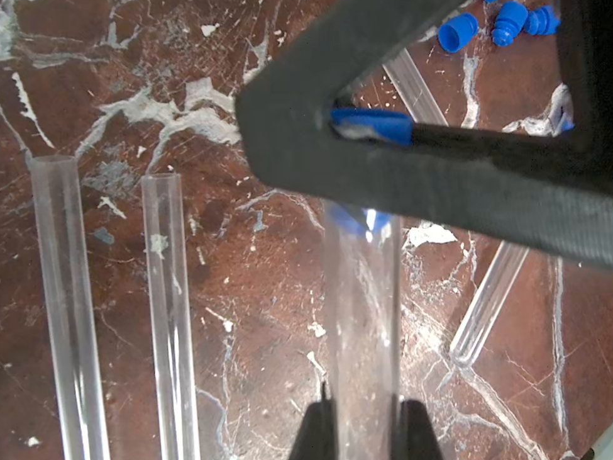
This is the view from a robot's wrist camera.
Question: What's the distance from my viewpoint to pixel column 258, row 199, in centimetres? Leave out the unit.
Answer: 20.5

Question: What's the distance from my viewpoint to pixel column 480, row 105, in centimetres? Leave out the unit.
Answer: 22.5

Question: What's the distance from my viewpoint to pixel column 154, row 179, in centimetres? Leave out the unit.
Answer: 19.7

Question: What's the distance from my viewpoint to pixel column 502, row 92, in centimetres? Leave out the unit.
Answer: 22.7

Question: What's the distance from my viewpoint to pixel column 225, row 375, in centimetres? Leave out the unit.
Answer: 20.3

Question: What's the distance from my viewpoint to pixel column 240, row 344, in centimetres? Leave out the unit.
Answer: 20.4

